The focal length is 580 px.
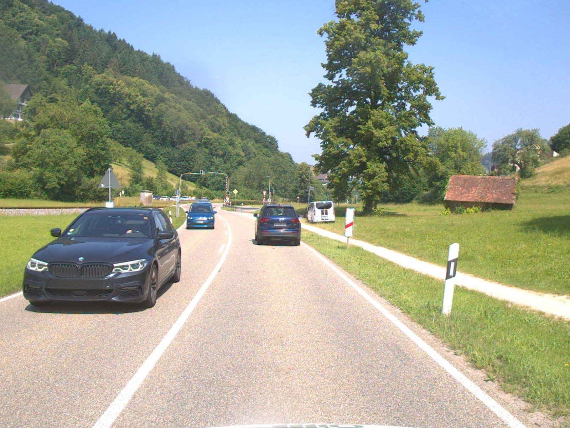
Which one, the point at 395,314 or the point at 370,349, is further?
the point at 395,314

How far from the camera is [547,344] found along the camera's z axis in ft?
21.4

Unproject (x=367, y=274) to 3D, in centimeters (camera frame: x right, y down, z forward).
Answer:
(190, 133, 1327)

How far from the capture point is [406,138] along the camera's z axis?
6007 centimetres

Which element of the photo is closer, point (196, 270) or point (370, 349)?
point (370, 349)

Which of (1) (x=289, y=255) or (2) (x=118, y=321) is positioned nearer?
(2) (x=118, y=321)

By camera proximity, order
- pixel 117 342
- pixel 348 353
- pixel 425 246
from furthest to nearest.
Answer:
pixel 425 246, pixel 117 342, pixel 348 353

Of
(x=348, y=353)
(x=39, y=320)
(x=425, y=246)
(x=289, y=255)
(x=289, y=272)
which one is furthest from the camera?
(x=425, y=246)

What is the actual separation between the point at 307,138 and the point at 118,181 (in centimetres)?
4686

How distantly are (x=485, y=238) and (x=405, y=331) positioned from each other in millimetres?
19772

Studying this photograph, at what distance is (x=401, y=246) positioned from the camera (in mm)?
24032

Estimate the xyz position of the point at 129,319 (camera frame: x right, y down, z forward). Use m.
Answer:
(-2.16, 1.40, 8.00)

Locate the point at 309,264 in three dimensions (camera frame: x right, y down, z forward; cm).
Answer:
(68, 135, 1615)

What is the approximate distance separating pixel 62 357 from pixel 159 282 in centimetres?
340

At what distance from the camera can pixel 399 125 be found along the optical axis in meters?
60.6

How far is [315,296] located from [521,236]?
55.9 ft

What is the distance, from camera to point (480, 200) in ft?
179

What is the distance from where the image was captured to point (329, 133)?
2416 inches

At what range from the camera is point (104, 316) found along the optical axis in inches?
319

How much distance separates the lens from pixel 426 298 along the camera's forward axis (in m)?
9.36

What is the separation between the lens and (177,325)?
7655 mm

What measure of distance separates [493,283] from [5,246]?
21579mm

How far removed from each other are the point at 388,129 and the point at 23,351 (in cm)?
5356
